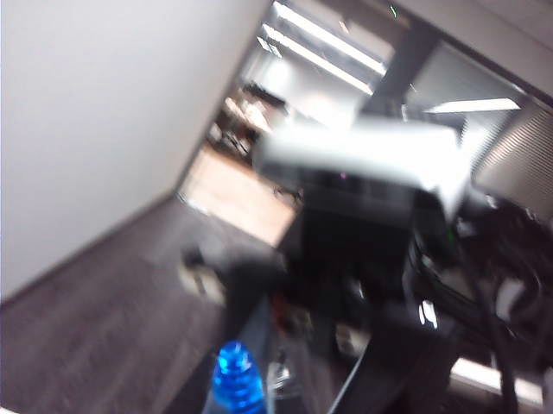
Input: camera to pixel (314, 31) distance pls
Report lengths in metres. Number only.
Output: 2.17
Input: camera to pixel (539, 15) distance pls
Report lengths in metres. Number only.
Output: 1.68
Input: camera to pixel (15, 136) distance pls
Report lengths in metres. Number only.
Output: 0.84
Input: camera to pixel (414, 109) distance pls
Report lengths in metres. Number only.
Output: 0.15
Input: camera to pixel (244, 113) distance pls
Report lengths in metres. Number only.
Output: 2.44
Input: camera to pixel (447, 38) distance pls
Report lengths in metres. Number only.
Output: 1.94
